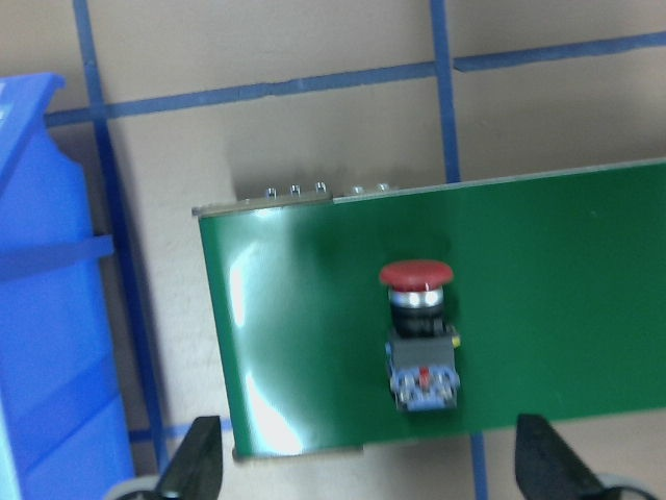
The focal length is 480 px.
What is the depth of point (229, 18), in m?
0.327
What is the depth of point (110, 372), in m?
0.345
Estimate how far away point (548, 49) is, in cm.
33.0
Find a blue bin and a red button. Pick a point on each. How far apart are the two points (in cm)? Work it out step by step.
Blue bin: at (63, 429), depth ≈ 28.4 cm
Red button: at (406, 275), depth ≈ 26.8 cm
Gap in the image plane ≈ 22.0 cm
Depth gap = 28.4 - 26.8 = 1.6 cm
Total distance = √(gap in the image plane² + depth gap²) = √(22.0² + 1.6²) = 22.1 cm
